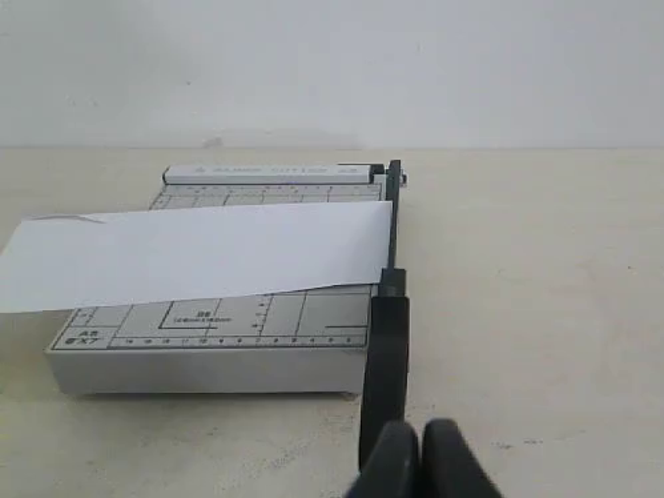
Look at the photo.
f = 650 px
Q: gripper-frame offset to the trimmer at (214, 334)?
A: Left 110 mm, down 76 mm, forward 226 mm
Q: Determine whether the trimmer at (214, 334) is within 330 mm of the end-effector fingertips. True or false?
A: True
